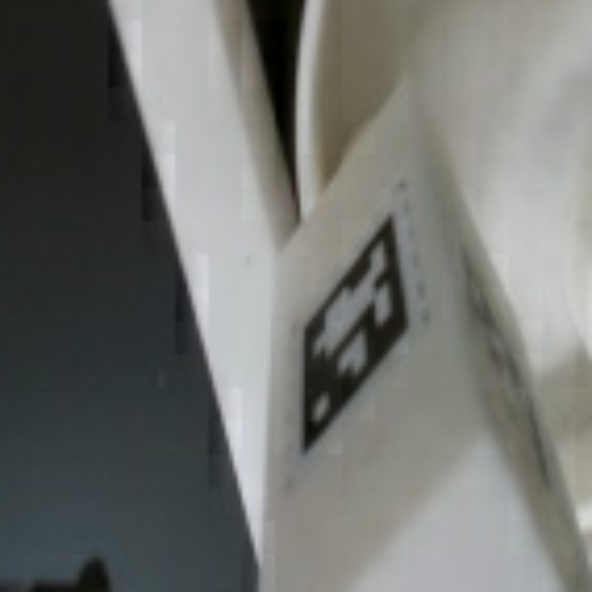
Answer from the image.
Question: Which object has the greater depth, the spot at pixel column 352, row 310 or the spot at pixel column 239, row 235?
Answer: the spot at pixel column 239, row 235

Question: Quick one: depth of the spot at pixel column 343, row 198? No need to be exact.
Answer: 12 centimeters or so.

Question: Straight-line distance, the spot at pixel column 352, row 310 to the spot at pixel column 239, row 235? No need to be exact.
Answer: roughly 5 centimeters

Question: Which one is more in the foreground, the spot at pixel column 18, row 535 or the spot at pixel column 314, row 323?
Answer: Pretty sure it's the spot at pixel column 314, row 323.

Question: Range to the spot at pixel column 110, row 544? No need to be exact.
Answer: Maybe 20 centimeters.

